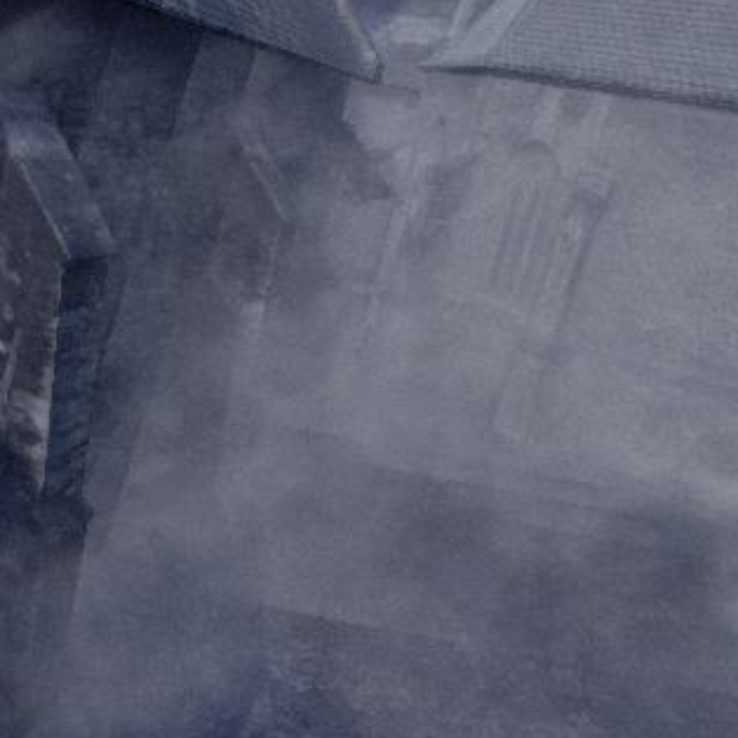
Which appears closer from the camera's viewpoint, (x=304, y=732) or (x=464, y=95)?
(x=304, y=732)

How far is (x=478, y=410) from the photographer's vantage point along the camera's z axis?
58.9ft

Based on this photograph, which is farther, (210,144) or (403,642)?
(403,642)

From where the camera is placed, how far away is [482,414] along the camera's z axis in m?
17.9

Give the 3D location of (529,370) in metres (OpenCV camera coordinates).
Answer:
(3.10, -0.07, 16.17)

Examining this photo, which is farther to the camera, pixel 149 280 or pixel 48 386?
pixel 149 280

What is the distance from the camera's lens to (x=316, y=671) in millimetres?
9229

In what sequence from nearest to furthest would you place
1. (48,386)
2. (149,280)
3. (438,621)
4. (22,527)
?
1. (48,386)
2. (22,527)
3. (149,280)
4. (438,621)

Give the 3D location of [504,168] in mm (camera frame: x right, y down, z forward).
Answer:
(2822, -4480, 16878)

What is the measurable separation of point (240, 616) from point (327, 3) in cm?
1004

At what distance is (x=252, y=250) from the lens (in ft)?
32.2

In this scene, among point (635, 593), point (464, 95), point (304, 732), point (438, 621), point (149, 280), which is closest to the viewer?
point (304, 732)

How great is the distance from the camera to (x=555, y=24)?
54.0 feet

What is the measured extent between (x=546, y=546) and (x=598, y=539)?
4.10 ft

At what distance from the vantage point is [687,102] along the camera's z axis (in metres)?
15.1

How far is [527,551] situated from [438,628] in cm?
310

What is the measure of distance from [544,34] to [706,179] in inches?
179

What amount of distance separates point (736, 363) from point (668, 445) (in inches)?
81.1

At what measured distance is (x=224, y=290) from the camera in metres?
10.1

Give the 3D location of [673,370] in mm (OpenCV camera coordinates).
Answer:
(5844, -97, 16340)

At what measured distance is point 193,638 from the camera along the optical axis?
9.10m

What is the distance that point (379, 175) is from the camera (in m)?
14.0

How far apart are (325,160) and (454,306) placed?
555cm
